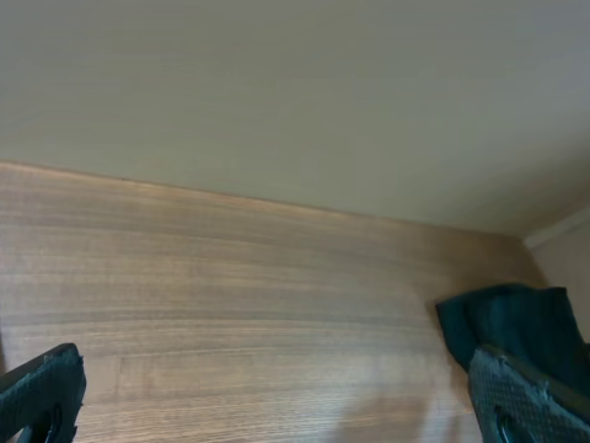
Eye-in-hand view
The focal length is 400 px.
what depth is the spot at (547, 363) at
Measure in centimetres.

72.1 centimeters

Camera-to-spot at (407, 350) range? Measure in centimetres.

66.5 centimeters

Compare the depth of the spot at (107, 154) and the spot at (7, 89); which is closer to the camera?

the spot at (7, 89)

How much farther from the viewer is the spot at (330, 227) than the spot at (82, 273)? Measure in centimetres.

25.3 centimeters

